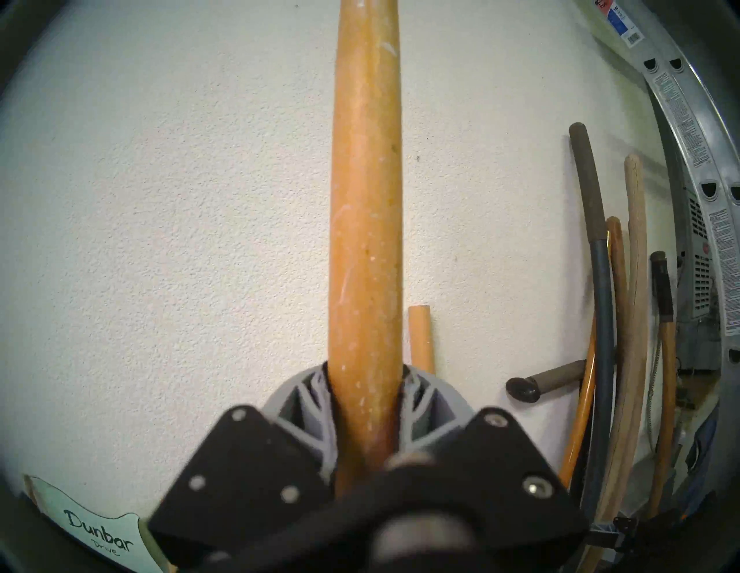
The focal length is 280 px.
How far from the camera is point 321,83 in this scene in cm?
35.5

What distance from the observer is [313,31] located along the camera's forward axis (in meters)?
0.35

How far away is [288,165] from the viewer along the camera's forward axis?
1.134 ft

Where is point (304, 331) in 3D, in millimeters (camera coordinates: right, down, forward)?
(-80, 59, 354)

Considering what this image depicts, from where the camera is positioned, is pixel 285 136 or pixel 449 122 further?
pixel 449 122

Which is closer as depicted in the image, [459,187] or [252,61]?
[252,61]

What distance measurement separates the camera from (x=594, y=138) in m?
0.53

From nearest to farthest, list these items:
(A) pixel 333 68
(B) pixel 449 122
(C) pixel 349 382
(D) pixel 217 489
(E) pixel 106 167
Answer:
1. (D) pixel 217 489
2. (C) pixel 349 382
3. (E) pixel 106 167
4. (A) pixel 333 68
5. (B) pixel 449 122

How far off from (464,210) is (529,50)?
0.41 metres

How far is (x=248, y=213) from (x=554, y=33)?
2.589 ft

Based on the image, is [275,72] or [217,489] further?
[275,72]

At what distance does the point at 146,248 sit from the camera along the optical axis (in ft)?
0.97

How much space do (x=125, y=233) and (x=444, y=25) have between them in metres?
0.58

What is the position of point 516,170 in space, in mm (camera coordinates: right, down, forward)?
(255, -196, 456)

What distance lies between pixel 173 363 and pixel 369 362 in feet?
1.03

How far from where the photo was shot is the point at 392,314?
0.353 ft

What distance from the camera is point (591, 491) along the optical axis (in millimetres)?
388

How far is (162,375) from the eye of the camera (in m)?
0.30

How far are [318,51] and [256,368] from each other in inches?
17.17

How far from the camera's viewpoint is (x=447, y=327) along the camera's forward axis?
16.43 inches

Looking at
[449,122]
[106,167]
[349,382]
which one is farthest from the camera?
[449,122]

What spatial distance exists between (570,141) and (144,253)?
72.3 centimetres

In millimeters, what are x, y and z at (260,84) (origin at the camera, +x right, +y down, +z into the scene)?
(-140, -261, 331)
